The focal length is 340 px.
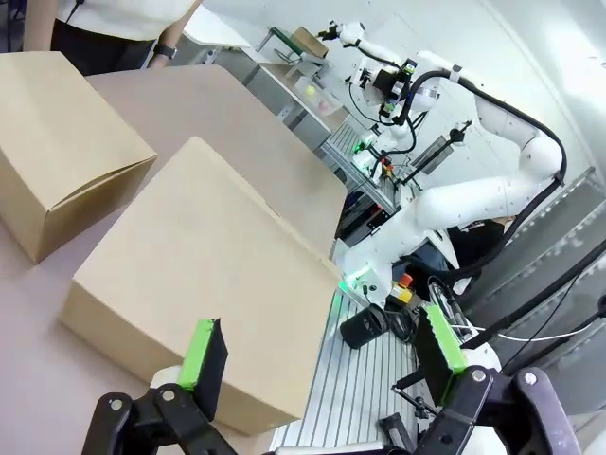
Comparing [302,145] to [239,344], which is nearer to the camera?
[239,344]

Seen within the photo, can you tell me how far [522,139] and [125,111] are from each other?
853mm

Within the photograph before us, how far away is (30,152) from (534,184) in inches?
35.96

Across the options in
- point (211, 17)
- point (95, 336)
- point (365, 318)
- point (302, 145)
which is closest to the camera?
point (95, 336)

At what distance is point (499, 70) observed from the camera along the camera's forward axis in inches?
99.33

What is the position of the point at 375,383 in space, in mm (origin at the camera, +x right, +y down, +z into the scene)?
(185, 384, 806)

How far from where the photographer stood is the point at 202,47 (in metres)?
1.296

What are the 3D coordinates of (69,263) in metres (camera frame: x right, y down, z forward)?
(-0.252, 0.034, 0.311)

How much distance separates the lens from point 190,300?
29.7 cm

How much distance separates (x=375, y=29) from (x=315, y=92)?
3.903ft

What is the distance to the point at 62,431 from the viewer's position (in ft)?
0.680

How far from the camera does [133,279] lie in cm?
26.5

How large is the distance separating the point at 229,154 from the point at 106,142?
1.270ft

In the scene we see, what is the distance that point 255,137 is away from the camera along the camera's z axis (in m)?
0.841

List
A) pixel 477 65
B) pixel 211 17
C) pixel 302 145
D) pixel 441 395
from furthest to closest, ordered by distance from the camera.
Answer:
pixel 477 65 > pixel 211 17 > pixel 302 145 > pixel 441 395

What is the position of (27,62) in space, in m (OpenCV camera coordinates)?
(-0.338, -0.209, 0.285)

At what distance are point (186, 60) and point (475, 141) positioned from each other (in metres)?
2.548

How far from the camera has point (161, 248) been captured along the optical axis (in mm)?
305

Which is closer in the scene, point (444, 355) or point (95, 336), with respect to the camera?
point (444, 355)

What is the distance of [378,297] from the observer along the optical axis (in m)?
1.017

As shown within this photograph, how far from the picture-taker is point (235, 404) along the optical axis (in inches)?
11.68

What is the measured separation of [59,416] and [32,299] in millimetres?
116

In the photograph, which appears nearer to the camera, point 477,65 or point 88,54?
point 88,54
